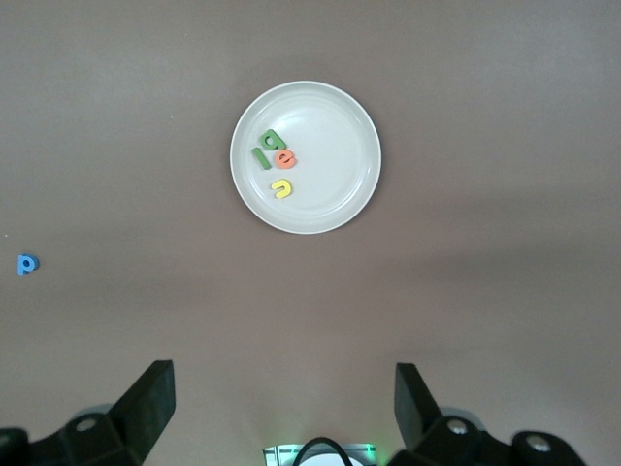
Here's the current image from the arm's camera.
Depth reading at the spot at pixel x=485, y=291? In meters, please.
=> roughly 0.558 m
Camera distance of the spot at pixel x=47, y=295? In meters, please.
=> roughly 0.591 m
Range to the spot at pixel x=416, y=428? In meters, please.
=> roughly 0.118 m
